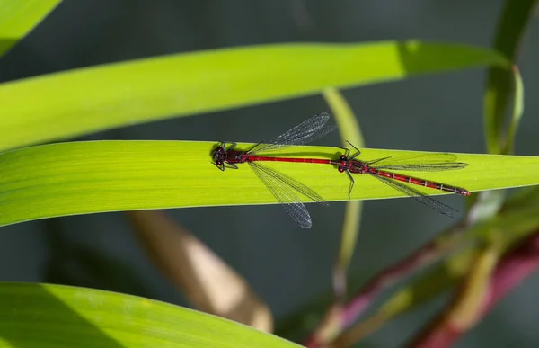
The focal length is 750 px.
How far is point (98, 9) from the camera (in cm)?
28.7
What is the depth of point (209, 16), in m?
0.299
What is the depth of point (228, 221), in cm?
29.9
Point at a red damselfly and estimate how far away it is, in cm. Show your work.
Position in the image: (405, 165)
Edge pixels: (331, 162), (468, 191)
Size in the image = sqrt((468 - 331)^2 + (191 - 162)^2) = 140 px
Actual size ≈ 3.4 cm
Distance from the camera = focal length * actual size / size in the image = 750 * 3.4 / 140 = 18.2 cm
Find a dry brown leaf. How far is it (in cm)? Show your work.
Position in the image: (198, 272)
Edge pixels: (128, 212), (270, 331)
Size in the image = sqrt((270 - 128)^2 + (331 - 212)^2) = 185 px
Actual size ≈ 5.9 cm
Distance from the camera = focal length * actual size / size in the image = 750 * 5.9 / 185 = 23.9 cm
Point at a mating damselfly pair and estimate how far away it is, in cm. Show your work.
Position in the image: (341, 163)
Edge pixels: (212, 156), (469, 191)
Size in the image = sqrt((469 - 212)^2 + (191 - 156)^2) = 259 px
Actual size ≈ 6.3 cm
Distance from the camera = focal length * actual size / size in the image = 750 * 6.3 / 259 = 18.2 cm
